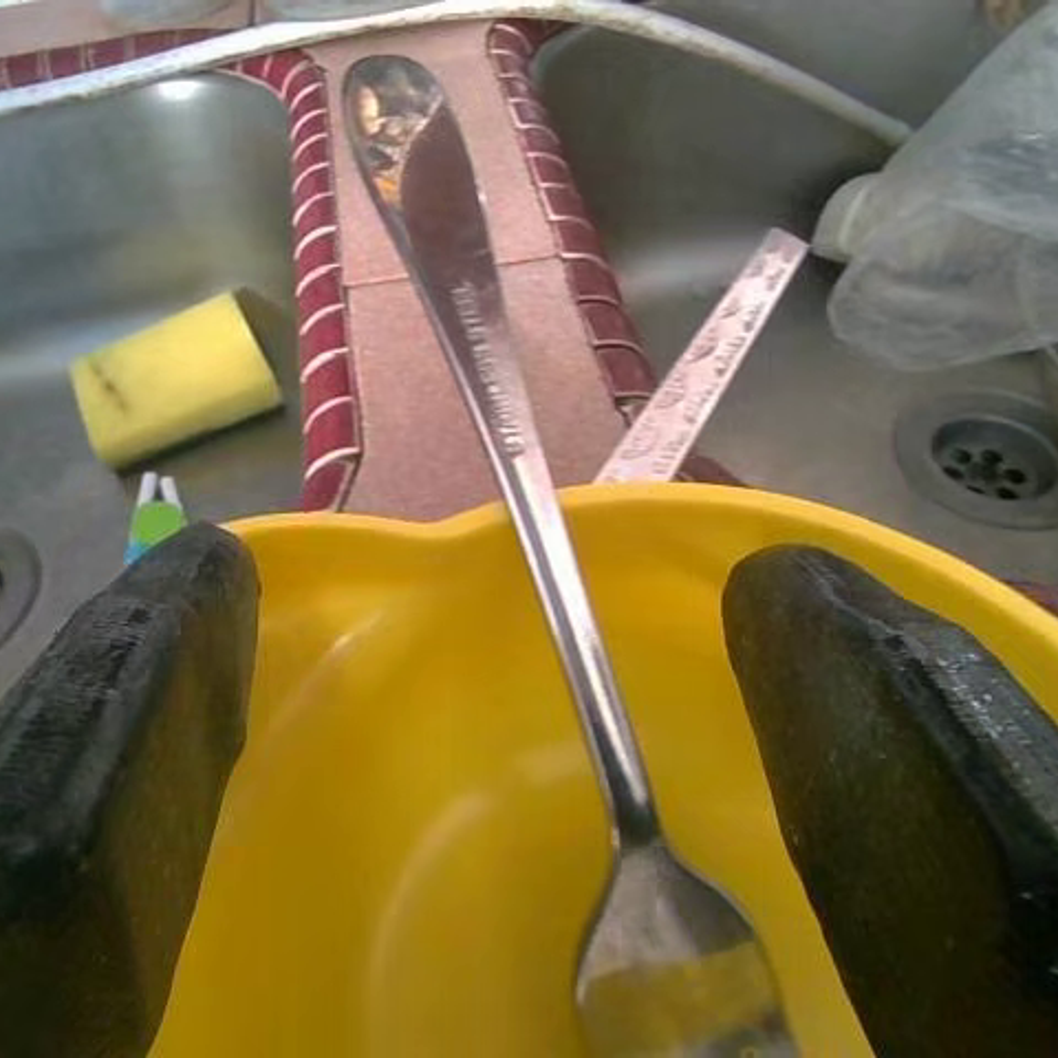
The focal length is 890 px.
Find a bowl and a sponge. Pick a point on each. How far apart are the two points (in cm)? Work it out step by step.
Bowl: at (406, 858), depth: about 13.0 cm
Sponge: at (192, 375), depth: about 42.6 cm
Offset in the image plane: about 16.0 cm
Depth offset = 42.6 - 13.0 = 29.6 cm
Straight-line distance = sqrt(offset in the image plane^2 + depth offset^2) = sqrt(16.0^2 + 29.6^2) = 33.6 cm
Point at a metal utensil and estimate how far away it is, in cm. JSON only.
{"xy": [671, 975], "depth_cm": 10.2}
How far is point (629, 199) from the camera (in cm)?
42.0
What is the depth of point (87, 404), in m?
0.43
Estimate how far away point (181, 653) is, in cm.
7.7
